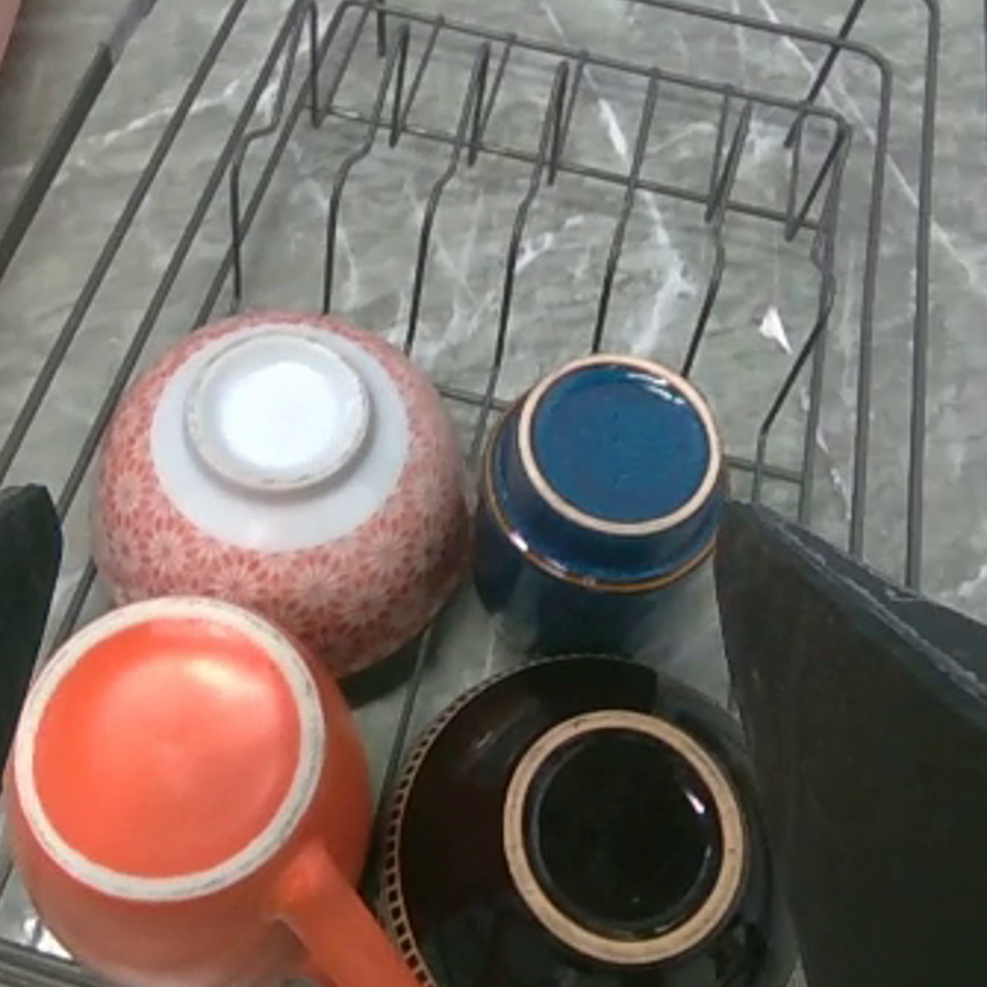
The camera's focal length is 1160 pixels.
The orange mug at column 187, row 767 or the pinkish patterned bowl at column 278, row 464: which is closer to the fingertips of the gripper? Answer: orange mug
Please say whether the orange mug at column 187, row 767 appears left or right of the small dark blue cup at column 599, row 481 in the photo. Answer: left
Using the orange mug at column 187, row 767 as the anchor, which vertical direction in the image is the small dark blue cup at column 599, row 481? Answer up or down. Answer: up
